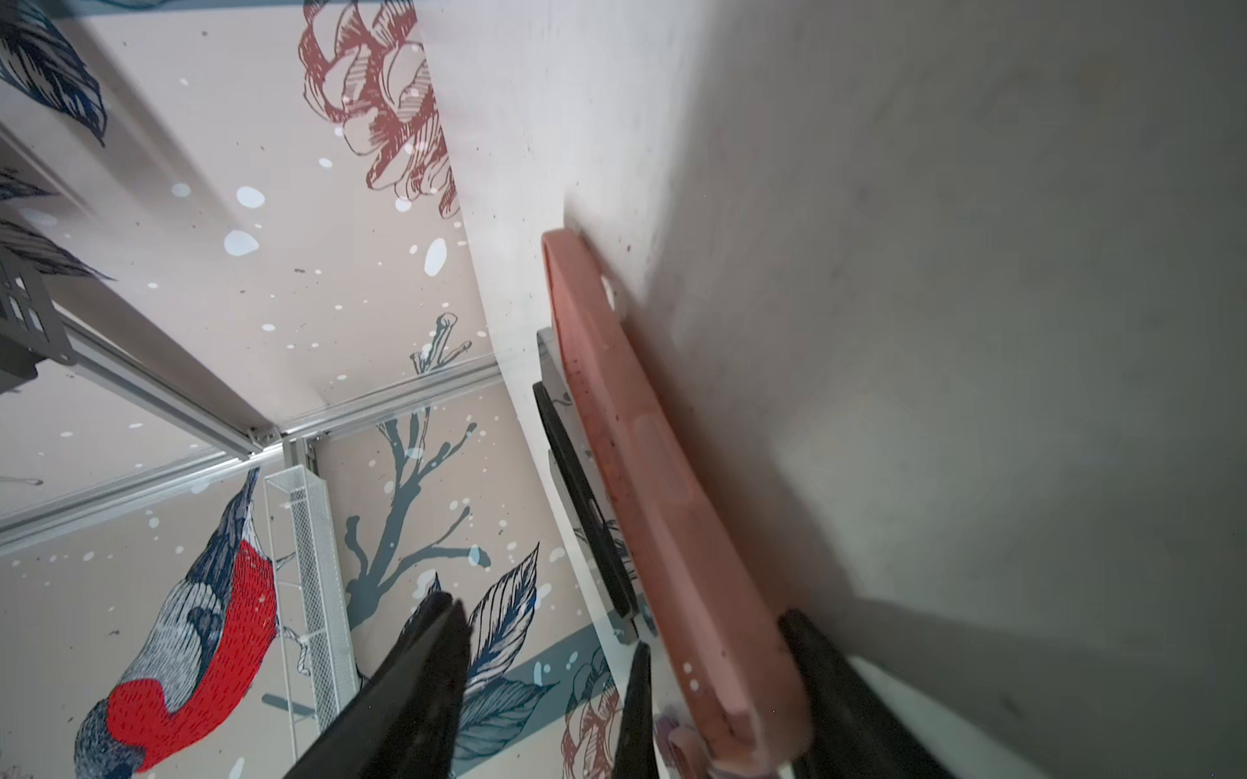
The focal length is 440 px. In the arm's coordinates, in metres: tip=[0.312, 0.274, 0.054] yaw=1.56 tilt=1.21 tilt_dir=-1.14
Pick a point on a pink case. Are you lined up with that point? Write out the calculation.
Pink case: at (742, 688)
Spot straight below the gripper: (764, 558)
Gap right in the image ≈ 0.019 m (as if seen from straight overhead; perspective puts the point's pixel left of the landing spot)
Gap up in the image ≈ 0.017 m (as if seen from straight overhead; perspective puts the point's pixel below the landing spot)
Image right, in the arm's axes = (cos(yaw), sin(yaw)) = (cos(1.56), sin(1.56)) = (0.011, 1.000)
Image up, in the arm's axes = (-sin(yaw), cos(yaw)) = (-1.000, 0.011)
Move = gap right × image right + gap up × image up = 0.019 × (0.011, 1.000) + 0.017 × (-1.000, 0.011) = (-0.017, 0.019) m
New position = tip + move = (0.312, 0.274) + (-0.017, 0.019) = (0.295, 0.293) m
Length of the move = √((-0.017)² + 0.019²) = 0.025 m
Lined up (within 0.02 m)? 0.025 ≥ 0.02, so no
